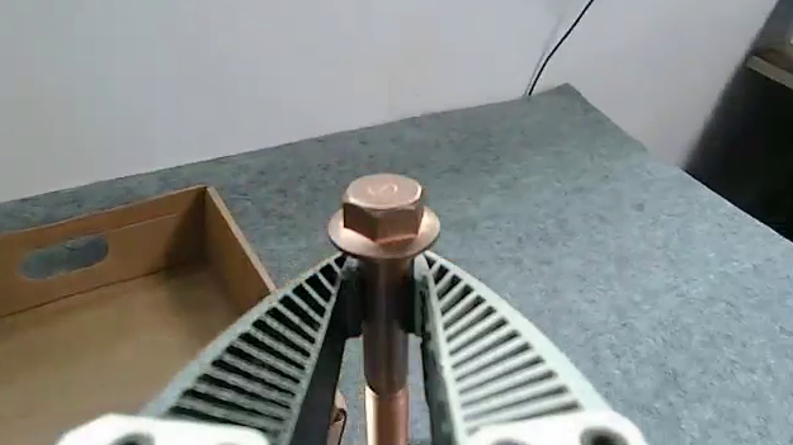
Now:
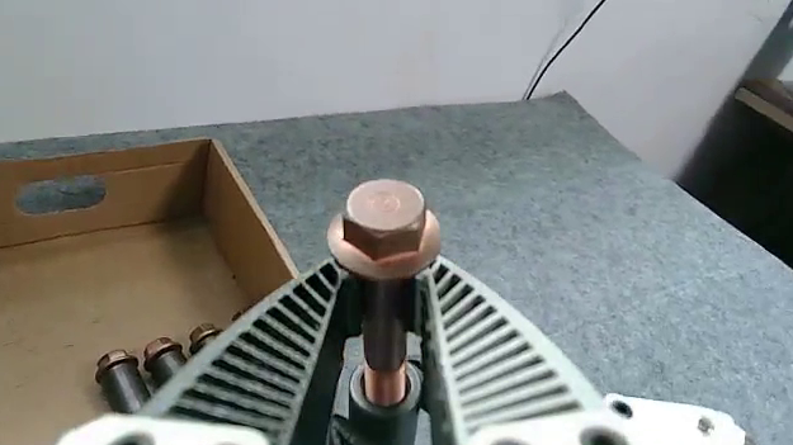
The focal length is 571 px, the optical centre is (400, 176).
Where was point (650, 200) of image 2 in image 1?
[659, 193]
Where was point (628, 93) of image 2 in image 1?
[634, 76]
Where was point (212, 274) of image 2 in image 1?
[217, 319]
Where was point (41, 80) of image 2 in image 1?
[36, 138]
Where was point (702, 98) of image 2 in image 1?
[712, 72]
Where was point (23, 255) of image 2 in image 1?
[32, 318]
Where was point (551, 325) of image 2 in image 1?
[561, 341]
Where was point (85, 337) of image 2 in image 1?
[97, 399]
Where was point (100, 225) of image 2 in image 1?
[105, 280]
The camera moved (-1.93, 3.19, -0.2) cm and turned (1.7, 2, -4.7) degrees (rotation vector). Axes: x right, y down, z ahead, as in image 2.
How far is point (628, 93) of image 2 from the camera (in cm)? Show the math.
Match in image 1: (634, 76)
Lens distortion: small
Corrected for the turn = (634, 76) rotated by (-1.7, -2, 4.7) degrees = (617, 113)
Disparity in y = 113 − 93 = 20 px
Pixels from centre = 113 − 176 = -63 px
Depth = (focal length × move down − pixels from centre × move ahead) ÷ disparity = (571 × 3.19 − (-63) × (-0.2)) ÷ 20 = (1821.49 − 12.6) ÷ 20 = 1808.89 ÷ 20 = 90.4 cm
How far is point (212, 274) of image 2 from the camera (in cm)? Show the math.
Match in image 1: (217, 319)
Lens distortion: small
Corrected for the turn = (217, 319) rotated by (-1.7, -2, 4.7) degrees = (181, 322)
Disparity in y = 322 − 274 = 48 px
Pixels from centre = 322 − 176 = 146 px
Depth = (focal length × move down − pixels from centre × move ahead) ÷ disparity = (571 × 3.19 − 146 × (-0.2)) ÷ 48 = (1821.49 − (-29.2)) ÷ 48 = 1850.69 ÷ 48 = 38.6 cm
